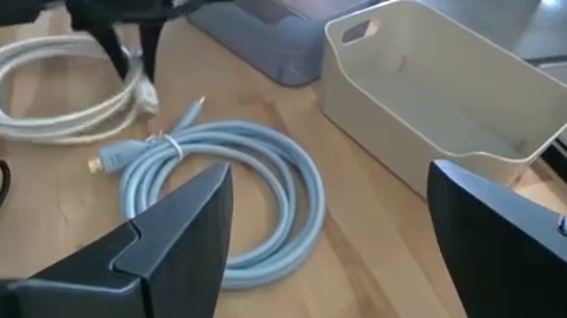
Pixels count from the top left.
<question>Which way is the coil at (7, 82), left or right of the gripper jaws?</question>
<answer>left</answer>
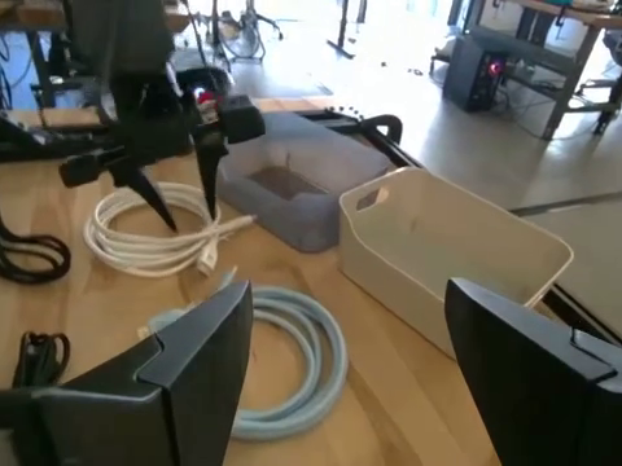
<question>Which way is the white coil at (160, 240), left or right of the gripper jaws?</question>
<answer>left</answer>
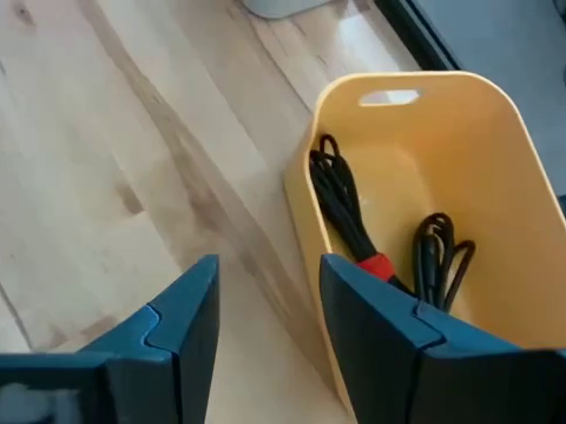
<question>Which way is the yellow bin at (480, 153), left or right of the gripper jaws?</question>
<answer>right</answer>
